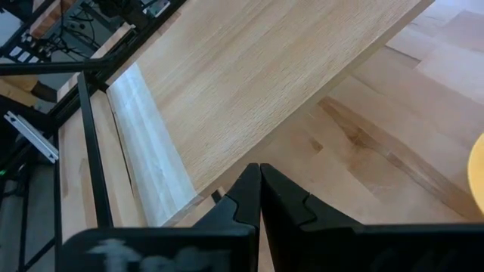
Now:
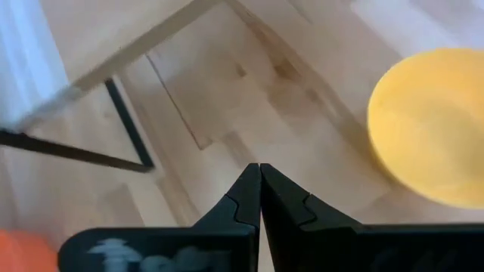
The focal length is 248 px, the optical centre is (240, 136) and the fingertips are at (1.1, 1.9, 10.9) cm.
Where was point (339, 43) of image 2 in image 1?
[414, 106]
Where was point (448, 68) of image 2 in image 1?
out of view
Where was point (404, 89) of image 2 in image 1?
out of view
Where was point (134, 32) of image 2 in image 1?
[242, 148]
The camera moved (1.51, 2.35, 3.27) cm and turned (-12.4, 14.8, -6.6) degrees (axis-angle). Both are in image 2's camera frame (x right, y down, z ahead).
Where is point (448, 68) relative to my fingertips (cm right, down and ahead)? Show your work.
Match in image 1: out of view, so can't triangulate
Estimated depth ≈ 19.6 cm
Right of the camera ≈ 16.7 cm
Down from the camera ≈ -5.5 cm
Offset = (right, down, depth) - fingertips = (16.7, -5.5, 19.6) - (1.1, 1.9, 10.9) = (15.6, -7.4, 8.7) cm
If I closed now, would that point be between the fingertips? no
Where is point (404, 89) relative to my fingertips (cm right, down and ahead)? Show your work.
Match in image 1: out of view, so can't triangulate
Estimated depth ≈ 21.3 cm
Right of the camera ≈ 14.3 cm
Down from the camera ≈ -4.1 cm
Offset = (right, down, depth) - fingertips = (14.3, -4.1, 21.3) - (1.1, 1.9, 10.9) = (13.2, -6.0, 10.4) cm
If I closed now, would that point be between the fingertips? no
